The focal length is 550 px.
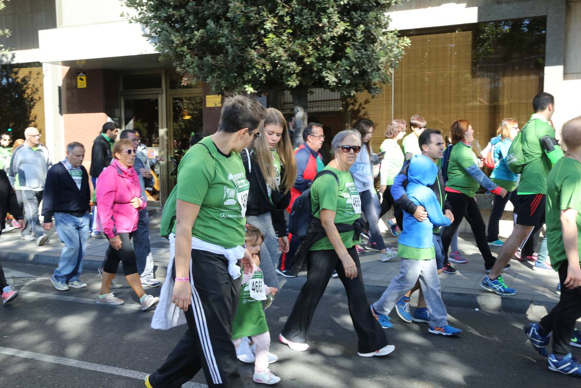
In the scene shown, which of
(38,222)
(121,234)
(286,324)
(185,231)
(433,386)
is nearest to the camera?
(185,231)

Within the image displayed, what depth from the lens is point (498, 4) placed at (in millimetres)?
9305

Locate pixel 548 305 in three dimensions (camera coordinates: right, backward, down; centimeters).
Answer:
(259, -551, 112)

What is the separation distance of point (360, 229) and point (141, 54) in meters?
8.61

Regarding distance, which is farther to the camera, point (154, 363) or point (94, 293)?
point (94, 293)

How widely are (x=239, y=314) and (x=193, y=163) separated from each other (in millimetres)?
1454

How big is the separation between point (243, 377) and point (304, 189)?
2.67m

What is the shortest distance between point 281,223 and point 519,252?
14.4 ft

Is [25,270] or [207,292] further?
[25,270]

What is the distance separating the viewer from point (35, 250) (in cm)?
899

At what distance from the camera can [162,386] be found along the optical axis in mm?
3348

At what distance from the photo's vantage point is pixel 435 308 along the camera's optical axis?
487 cm

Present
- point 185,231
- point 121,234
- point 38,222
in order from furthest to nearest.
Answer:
point 38,222 > point 121,234 > point 185,231

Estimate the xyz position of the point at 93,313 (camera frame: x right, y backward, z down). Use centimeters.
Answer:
(-210, -586, 127)

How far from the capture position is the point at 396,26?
9891 mm

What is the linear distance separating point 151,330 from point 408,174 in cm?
284

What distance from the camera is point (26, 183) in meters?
10.4

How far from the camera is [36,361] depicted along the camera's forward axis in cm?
449

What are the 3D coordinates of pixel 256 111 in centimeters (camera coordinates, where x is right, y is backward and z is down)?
(-20, -313, -47)

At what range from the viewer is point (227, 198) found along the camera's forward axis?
3045 mm

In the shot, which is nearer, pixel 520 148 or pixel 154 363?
pixel 154 363

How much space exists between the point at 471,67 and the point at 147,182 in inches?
234

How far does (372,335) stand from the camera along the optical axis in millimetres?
4398
